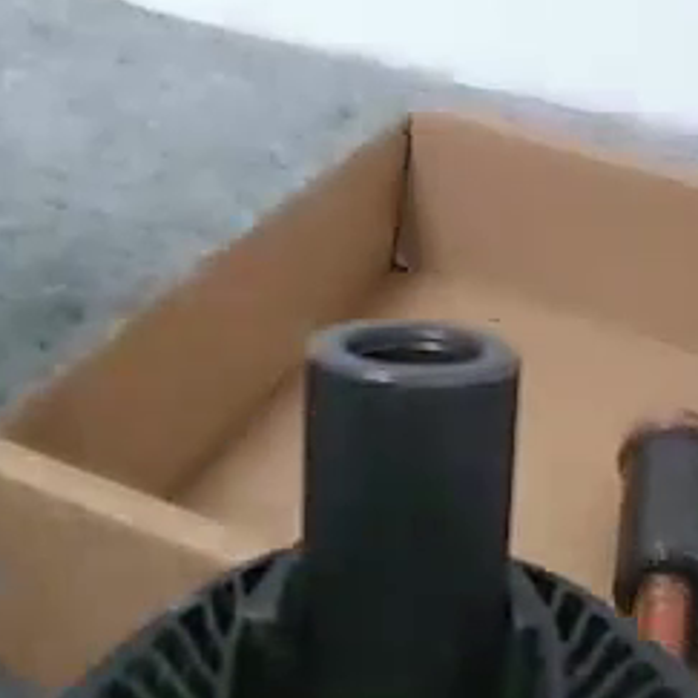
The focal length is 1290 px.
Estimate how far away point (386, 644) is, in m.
0.110
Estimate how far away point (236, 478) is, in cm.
23.2
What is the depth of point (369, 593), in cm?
10.9
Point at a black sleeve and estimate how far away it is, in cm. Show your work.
Location: (403, 495)
Endpoints: (303, 538), (507, 546)
Size in the image = sqrt((507 - 303)^2 + (546 - 538)^2) = 204 px
Actual size: about 1.8 cm
Depth = focal length * actual size / size in the image = 1290 * 1.8 / 204 = 11.4 cm
